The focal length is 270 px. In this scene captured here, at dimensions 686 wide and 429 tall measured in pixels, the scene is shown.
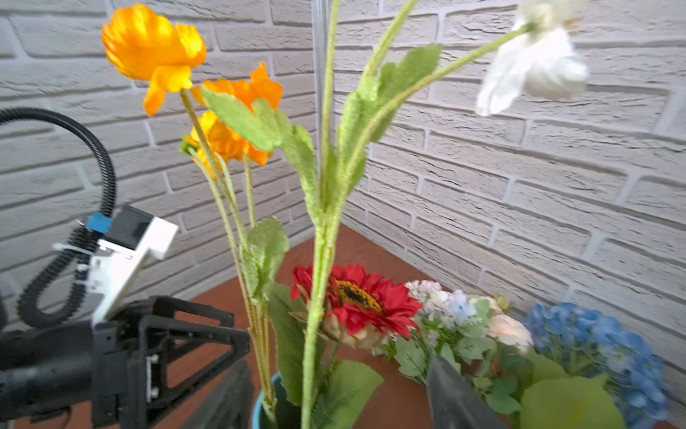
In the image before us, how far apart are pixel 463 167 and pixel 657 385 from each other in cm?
39.6

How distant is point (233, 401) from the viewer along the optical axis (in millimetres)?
78

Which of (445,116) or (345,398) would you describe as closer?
(345,398)

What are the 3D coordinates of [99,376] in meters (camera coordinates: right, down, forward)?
(-0.163, 0.102, 0.177)

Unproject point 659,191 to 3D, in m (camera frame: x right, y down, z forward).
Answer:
(0.395, -0.026, 0.338)

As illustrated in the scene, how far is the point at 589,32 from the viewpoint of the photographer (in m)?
0.360

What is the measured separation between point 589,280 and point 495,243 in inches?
5.77

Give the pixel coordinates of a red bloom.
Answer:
[366, 305]

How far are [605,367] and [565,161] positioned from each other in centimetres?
27.9

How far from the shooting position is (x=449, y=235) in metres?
0.604

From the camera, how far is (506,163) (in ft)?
1.576

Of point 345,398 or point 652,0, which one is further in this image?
point 652,0

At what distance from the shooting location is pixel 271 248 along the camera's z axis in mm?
166

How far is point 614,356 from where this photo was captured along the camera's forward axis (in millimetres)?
367

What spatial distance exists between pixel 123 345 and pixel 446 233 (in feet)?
1.881

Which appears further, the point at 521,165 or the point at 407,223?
the point at 407,223

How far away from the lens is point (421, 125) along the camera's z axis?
579 mm

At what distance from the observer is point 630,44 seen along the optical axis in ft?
1.109
